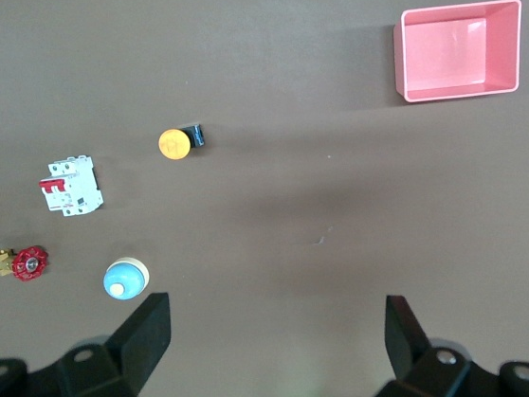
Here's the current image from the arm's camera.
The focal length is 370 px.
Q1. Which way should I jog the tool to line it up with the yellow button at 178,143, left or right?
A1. left

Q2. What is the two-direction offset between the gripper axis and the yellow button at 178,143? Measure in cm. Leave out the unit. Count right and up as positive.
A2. (-15, 6)

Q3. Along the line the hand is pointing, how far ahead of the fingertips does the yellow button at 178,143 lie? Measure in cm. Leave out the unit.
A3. 31

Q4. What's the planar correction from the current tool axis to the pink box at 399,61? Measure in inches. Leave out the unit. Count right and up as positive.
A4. (5, 7)

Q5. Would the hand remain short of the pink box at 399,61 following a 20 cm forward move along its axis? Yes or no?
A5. Yes.

